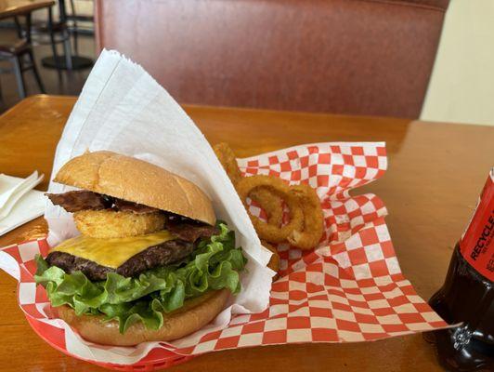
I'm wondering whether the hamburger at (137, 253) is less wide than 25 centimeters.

Yes

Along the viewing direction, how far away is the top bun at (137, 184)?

Roughly 42.3 centimeters

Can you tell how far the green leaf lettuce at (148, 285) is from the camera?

Roughly 39.9 centimeters

